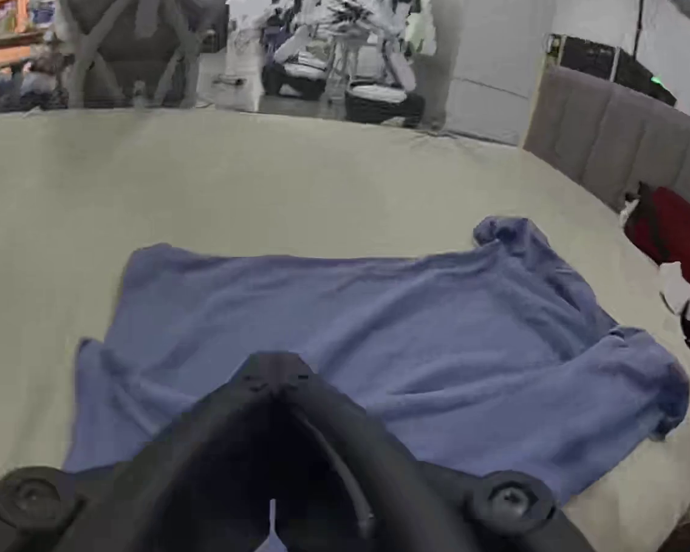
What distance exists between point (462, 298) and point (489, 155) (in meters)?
0.779

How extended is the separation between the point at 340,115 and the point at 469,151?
2306 mm

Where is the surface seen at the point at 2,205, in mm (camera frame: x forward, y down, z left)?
(339, -83, 519)

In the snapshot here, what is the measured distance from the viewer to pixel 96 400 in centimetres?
21.3

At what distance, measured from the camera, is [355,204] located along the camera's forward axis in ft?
1.847

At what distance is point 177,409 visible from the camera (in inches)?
9.08

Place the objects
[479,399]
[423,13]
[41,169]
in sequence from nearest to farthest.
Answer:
[479,399]
[41,169]
[423,13]

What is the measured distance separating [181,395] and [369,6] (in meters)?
2.879

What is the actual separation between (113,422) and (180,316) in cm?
12.1

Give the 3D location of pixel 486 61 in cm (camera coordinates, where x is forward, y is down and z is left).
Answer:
(260.9, -184.3, -139.5)

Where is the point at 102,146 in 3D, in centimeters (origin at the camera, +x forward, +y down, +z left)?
(56.4, -26.2, 50.7)

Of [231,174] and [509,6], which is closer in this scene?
[231,174]

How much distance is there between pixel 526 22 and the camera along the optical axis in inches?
93.80

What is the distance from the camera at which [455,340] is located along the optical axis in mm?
357

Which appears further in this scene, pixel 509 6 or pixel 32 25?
pixel 509 6

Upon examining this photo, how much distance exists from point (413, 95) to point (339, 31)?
4.215 ft

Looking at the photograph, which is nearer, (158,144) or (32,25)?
(158,144)

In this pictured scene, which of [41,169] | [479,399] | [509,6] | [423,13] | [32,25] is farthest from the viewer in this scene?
[423,13]

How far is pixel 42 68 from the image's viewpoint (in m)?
0.943

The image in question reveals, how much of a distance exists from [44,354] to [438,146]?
103.4 cm

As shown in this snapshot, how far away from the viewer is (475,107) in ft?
9.463

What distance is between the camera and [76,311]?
0.267 meters

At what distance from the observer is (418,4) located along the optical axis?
87.39 inches
